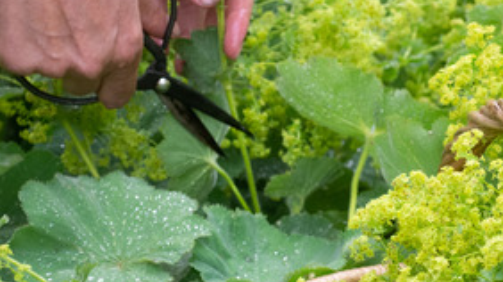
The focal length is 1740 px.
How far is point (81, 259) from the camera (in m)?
0.983
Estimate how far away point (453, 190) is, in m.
0.809
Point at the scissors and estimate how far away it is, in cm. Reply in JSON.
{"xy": [161, 74], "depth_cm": 98.5}
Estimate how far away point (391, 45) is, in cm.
110.4
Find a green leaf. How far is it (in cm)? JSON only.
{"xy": [106, 236], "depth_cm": 99.0}
